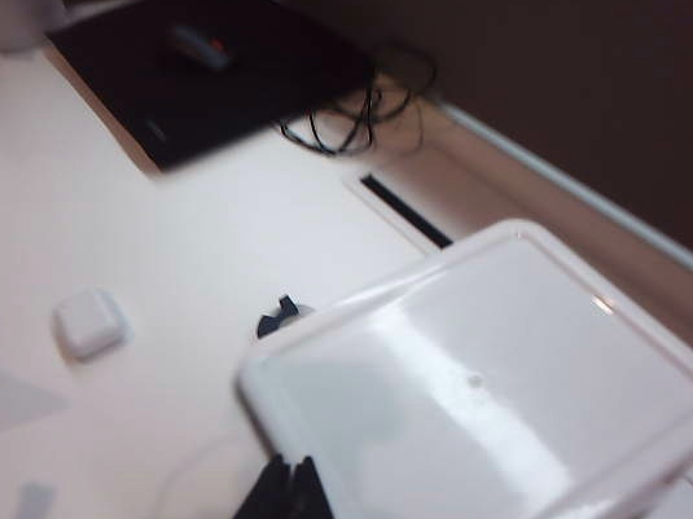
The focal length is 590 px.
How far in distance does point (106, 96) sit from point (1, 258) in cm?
22.9

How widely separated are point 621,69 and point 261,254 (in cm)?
31.8

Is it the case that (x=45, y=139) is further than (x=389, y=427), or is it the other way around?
(x=45, y=139)

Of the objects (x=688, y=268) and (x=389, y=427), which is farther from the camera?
(x=688, y=268)

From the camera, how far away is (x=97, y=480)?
0.386 meters

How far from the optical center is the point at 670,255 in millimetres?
491

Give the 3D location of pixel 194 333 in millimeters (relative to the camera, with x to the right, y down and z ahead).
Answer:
(-118, 58, 462)

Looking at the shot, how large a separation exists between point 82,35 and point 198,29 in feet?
0.497

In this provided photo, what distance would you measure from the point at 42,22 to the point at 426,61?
53.9 centimetres

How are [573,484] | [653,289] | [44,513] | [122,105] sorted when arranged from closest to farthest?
[573,484], [44,513], [653,289], [122,105]

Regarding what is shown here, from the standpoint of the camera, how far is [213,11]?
796mm

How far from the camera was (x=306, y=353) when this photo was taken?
0.253m

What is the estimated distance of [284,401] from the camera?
23.9 centimetres

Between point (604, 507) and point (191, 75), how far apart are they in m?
0.625

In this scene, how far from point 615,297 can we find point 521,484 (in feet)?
0.339

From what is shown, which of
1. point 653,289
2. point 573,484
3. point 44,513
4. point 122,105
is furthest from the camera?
point 122,105

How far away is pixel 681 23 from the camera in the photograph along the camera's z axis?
0.373 metres

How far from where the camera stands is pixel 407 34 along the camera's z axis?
610 millimetres

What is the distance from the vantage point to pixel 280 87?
0.658 m

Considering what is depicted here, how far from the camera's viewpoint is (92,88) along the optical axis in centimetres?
68.4

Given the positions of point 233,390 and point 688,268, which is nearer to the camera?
point 233,390

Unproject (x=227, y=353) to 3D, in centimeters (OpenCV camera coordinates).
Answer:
(-9.0, 7.2, 44.7)

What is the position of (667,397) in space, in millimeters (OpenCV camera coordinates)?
(125, 54, 231)
